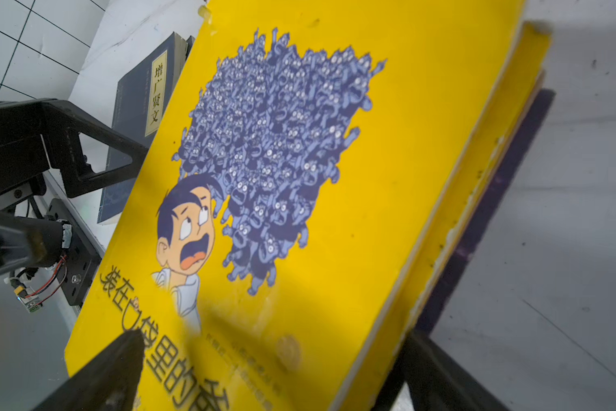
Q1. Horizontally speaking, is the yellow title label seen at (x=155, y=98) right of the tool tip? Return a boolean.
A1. False

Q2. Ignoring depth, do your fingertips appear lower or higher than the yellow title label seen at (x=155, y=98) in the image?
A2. In the image, the fingertips appear lower than the yellow title label seen at (x=155, y=98).

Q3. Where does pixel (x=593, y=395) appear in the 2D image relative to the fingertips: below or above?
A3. Pixel (x=593, y=395) appears below the fingertips in the 2D image.

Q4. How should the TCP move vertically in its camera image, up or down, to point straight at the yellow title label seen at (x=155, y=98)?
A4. Nudge it up.

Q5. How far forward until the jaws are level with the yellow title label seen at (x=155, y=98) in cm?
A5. 24.4 centimeters more.

